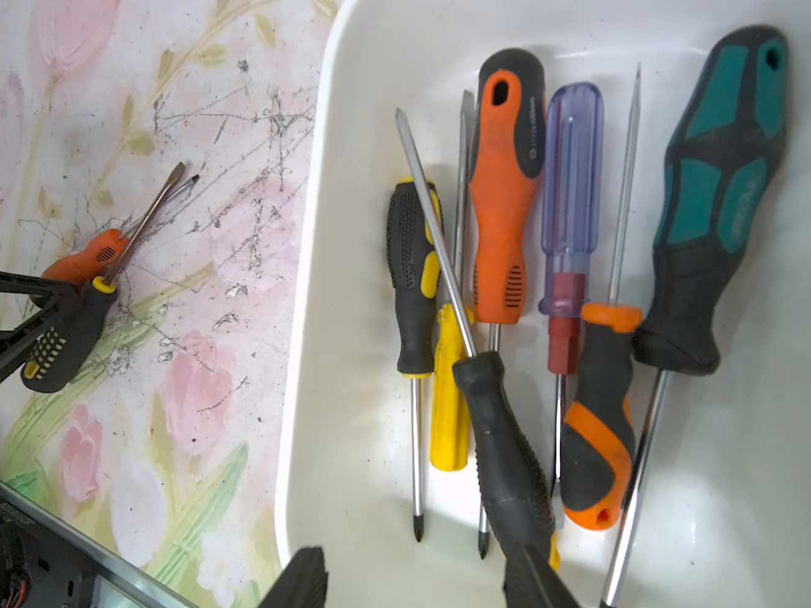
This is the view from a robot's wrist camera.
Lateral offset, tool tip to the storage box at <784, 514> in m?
right by 0.107 m
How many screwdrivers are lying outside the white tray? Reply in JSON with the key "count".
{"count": 2}
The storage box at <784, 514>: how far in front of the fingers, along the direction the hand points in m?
0.023 m
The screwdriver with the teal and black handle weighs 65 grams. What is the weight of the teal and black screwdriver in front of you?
65 grams
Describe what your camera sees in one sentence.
A white plastic tray holds several screwdrivers with colourful handles, and two more screwdrivers lie to its left on a worn, floral-patterned surface near a black gripper.
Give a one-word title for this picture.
Screwdrivers
